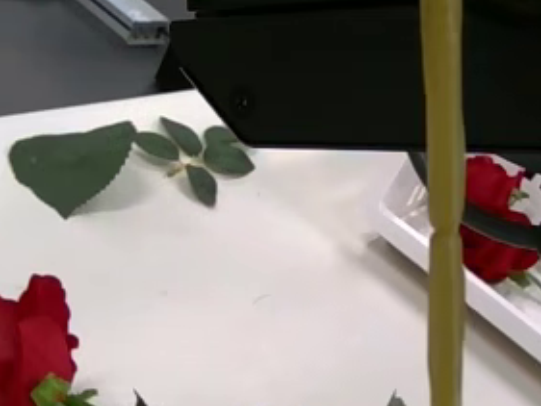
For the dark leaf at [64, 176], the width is 67mm.
